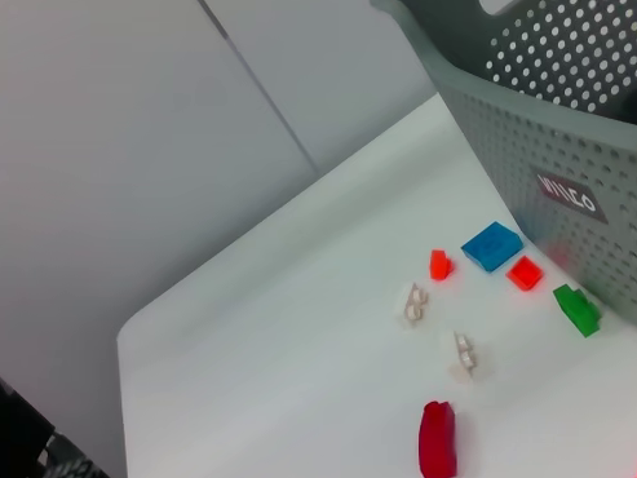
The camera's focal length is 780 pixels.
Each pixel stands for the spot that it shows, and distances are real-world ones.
The Euclidean distance from the spot at [17, 119] to the spot at [417, 328] measures 452 millimetres.
Measured from the camera, the spot at [76, 163] is 782 millimetres away.
The photo places the spot at [518, 304] at a depth of 484 millimetres.
The spot at [17, 119] is at a depth of 752 millimetres.
The distance from the camera to the spot at [417, 328] is 524 millimetres.
The nearer to the camera, of the spot at [571, 189] and the spot at [30, 399], is the spot at [571, 189].
The estimated depth of the spot at [195, 167] from the camera is 817 millimetres.
